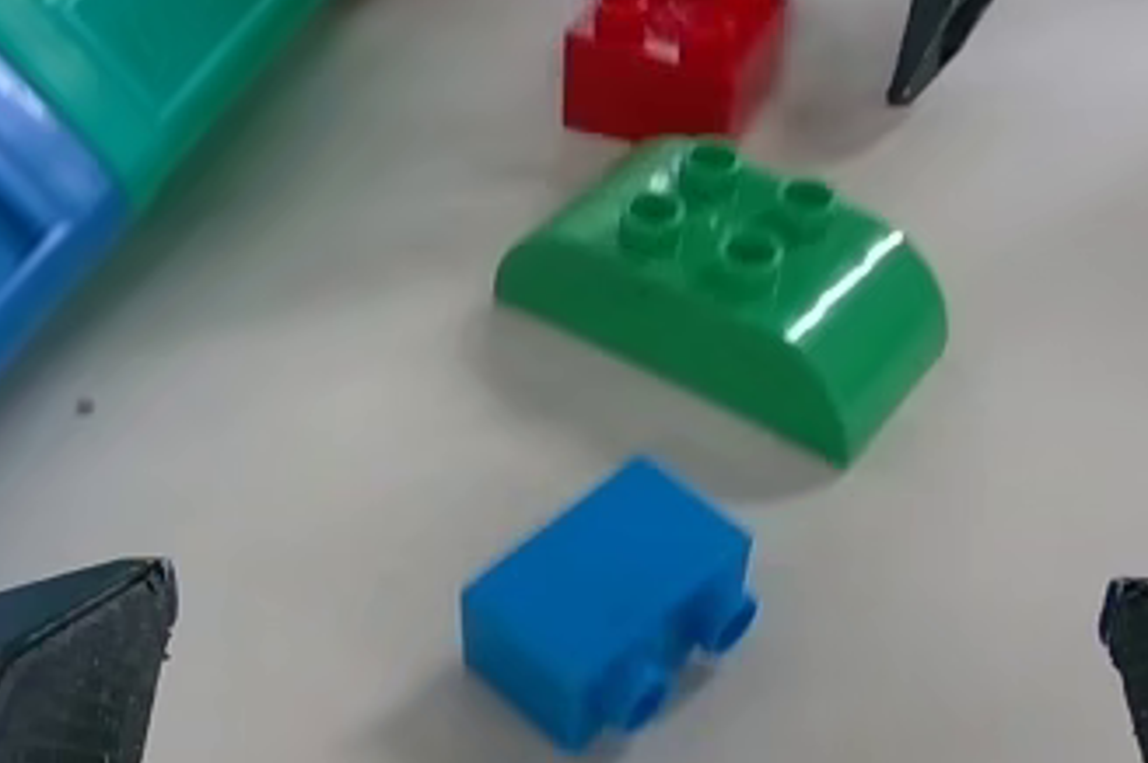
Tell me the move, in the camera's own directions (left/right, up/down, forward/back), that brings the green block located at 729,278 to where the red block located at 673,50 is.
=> left 4 millimetres, then up 48 millimetres, then forward 45 millimetres
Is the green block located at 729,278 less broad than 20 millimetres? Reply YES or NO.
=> NO
